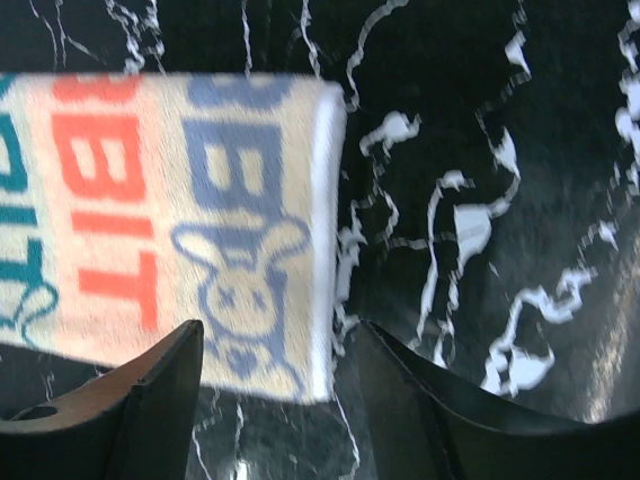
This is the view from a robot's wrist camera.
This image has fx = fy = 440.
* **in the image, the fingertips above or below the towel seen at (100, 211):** below
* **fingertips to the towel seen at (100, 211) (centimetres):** 9.9
